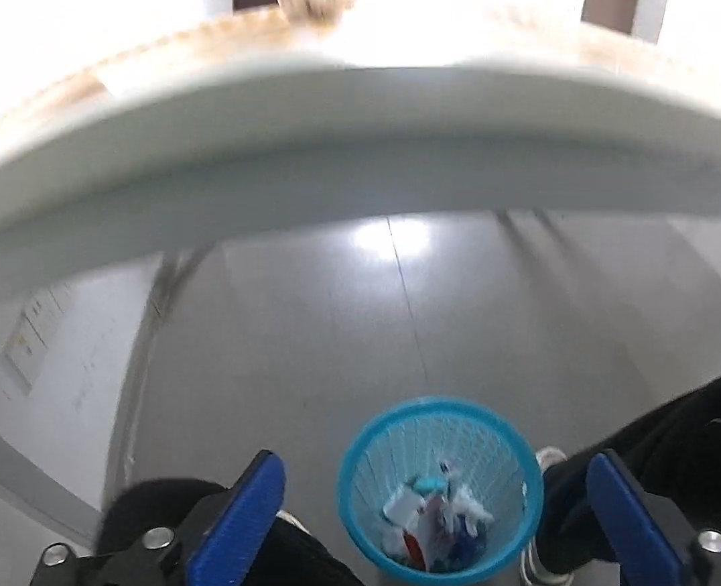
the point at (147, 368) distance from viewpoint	95.6 centimetres
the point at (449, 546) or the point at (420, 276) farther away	the point at (420, 276)
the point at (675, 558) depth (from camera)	4.7 centimetres
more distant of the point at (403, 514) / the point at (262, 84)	the point at (403, 514)
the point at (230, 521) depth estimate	7.9 centimetres
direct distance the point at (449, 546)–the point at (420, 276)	75.2 centimetres
